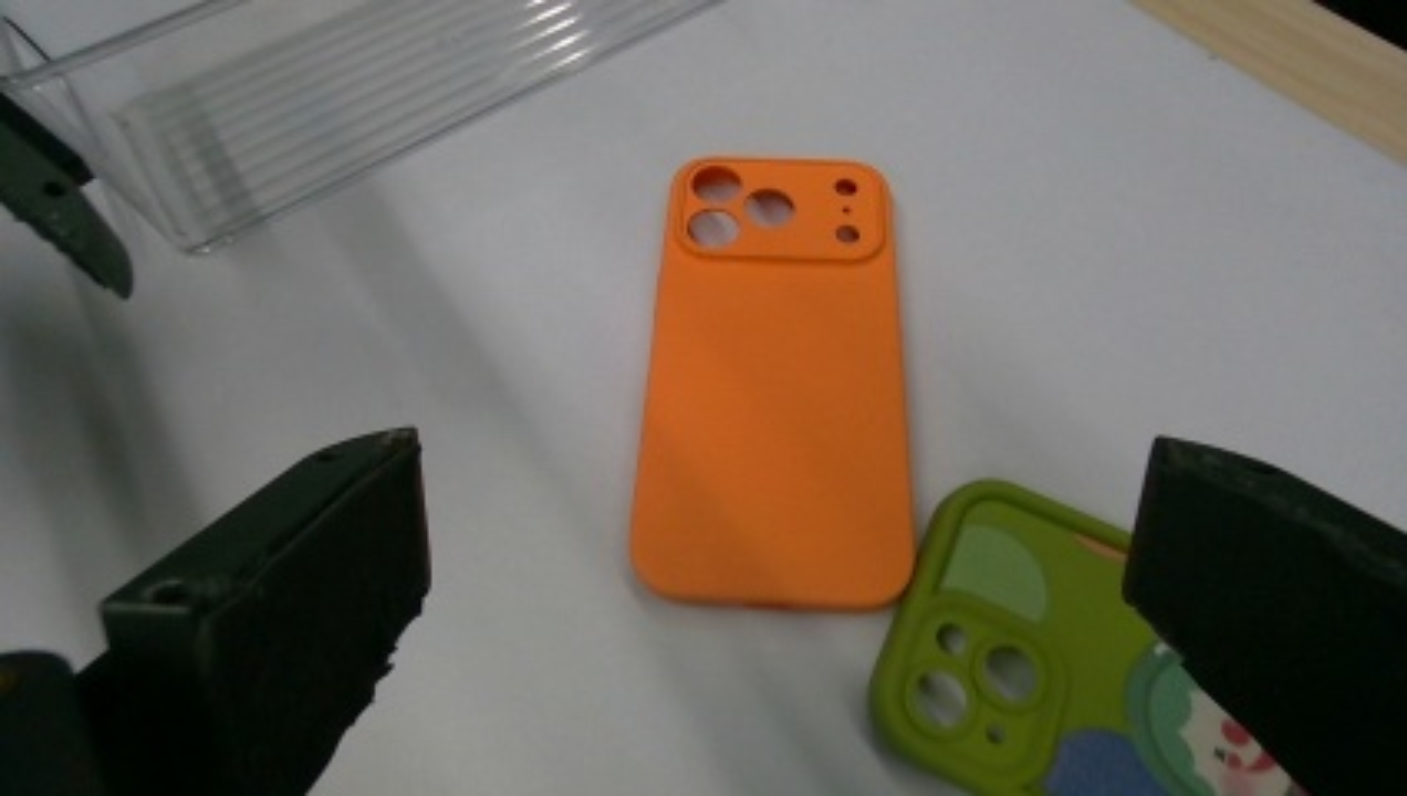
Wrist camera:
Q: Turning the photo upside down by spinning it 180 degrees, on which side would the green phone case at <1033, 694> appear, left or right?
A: left
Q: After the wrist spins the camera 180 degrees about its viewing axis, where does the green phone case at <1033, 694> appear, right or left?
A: left
